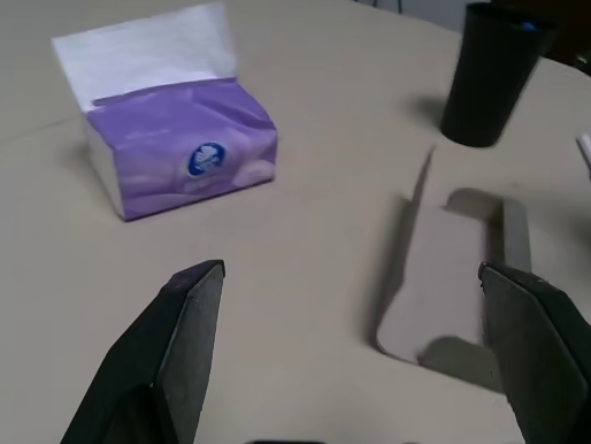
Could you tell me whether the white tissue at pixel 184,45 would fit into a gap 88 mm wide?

yes

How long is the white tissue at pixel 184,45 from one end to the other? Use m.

0.111

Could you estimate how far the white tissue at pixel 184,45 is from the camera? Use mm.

311

